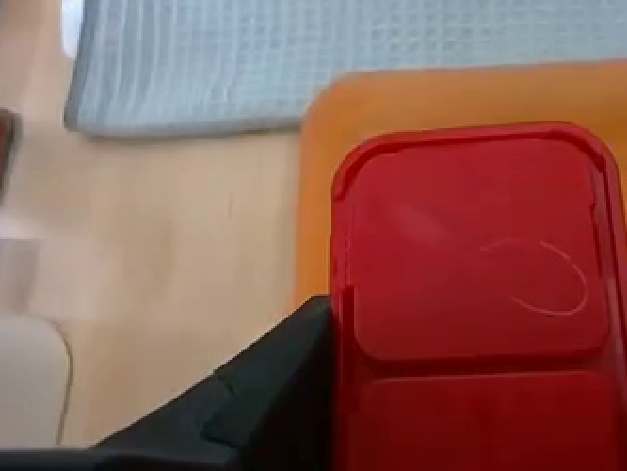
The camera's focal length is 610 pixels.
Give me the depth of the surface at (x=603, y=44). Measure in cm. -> 22.4 centimetres
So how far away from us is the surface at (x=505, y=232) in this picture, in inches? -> 3.5 inches
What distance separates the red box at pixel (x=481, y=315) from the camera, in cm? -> 8.6 centimetres
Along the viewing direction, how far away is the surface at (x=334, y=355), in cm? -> 9.3 centimetres
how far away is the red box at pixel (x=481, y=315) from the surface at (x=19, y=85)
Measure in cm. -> 29.4 centimetres
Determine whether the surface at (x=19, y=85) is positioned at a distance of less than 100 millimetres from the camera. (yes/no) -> no
